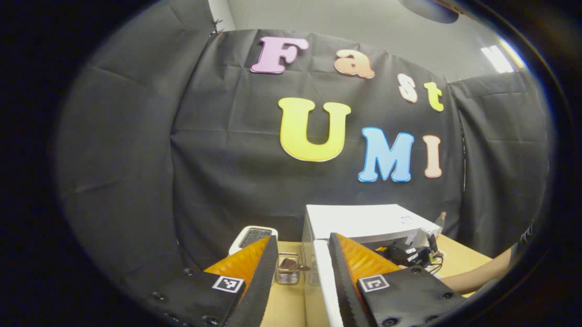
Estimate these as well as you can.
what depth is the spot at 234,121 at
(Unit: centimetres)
70.6 centimeters.
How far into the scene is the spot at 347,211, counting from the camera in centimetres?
56.8 centimeters.
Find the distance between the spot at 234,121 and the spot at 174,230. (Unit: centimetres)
68.0 centimeters.
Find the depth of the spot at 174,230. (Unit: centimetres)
61.2 centimeters.
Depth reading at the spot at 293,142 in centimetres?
74.3 centimeters.
